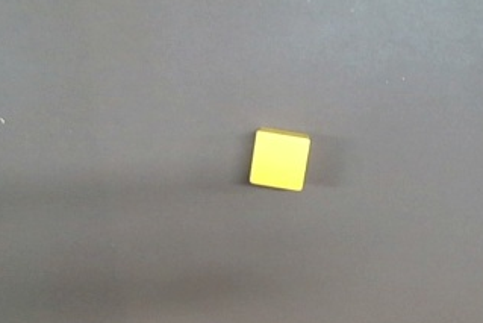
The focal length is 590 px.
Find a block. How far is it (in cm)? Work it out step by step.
Location: (279, 159)
Edges: (276, 187), (284, 131)
Span in the image = sqrt((284 - 276)^2 + (187 - 131)^2) = 57 px
True span ≈ 5.2 cm
Distance from the camera = focal length * true span / span in the image = 590 * 5.2 / 57 = 53.8 cm
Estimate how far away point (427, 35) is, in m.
0.552
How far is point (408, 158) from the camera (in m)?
0.584
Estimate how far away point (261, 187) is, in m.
0.596
